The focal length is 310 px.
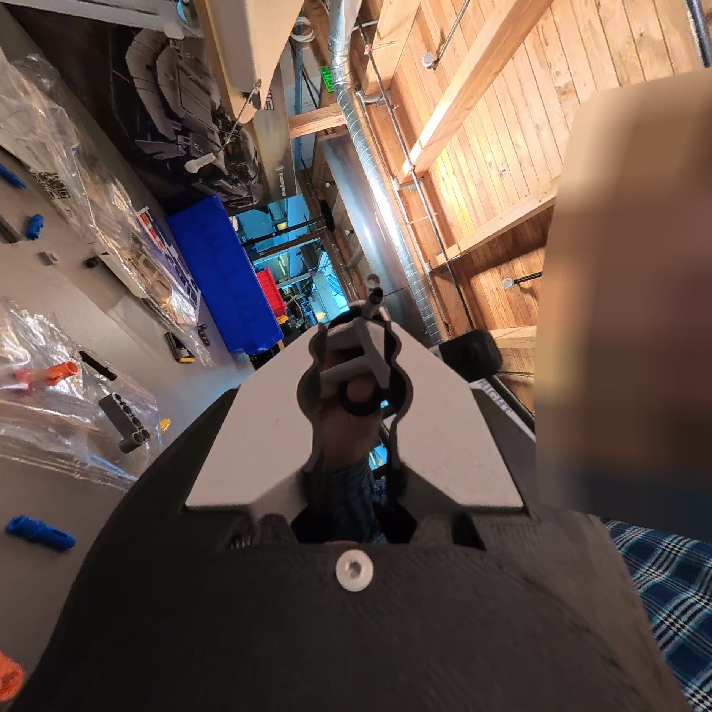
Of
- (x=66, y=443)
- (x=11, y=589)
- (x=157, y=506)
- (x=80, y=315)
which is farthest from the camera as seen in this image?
(x=80, y=315)

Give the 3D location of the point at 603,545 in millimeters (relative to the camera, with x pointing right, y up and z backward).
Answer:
(46, -35, -56)

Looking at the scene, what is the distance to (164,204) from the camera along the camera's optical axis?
22.52 inches

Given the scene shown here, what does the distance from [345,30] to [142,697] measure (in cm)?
485.9

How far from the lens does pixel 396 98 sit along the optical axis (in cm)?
418.0

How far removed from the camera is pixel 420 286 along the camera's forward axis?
163.76 inches

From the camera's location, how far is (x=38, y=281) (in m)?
0.174

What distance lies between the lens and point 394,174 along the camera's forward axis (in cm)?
442.7

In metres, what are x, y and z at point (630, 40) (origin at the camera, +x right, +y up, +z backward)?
(1.705, 1.956, -1.901)

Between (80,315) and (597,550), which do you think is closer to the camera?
(597,550)

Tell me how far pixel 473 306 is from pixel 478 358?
4529 millimetres

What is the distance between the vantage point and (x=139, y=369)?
23.7 cm

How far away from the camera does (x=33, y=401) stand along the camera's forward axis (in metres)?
0.135

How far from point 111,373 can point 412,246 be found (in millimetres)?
4321

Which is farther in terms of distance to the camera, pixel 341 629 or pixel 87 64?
pixel 87 64

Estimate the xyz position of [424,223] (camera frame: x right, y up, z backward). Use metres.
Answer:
(1.021, 1.936, -4.478)

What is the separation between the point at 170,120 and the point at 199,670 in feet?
1.981

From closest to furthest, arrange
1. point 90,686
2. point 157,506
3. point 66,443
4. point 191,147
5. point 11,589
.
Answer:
point 90,686
point 157,506
point 11,589
point 66,443
point 191,147

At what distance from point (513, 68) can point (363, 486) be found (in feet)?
12.226

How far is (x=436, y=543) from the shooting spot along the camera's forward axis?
0.055 m

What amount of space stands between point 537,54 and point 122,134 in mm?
3349

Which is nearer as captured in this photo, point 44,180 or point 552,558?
point 552,558

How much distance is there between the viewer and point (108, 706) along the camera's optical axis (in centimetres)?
3.7
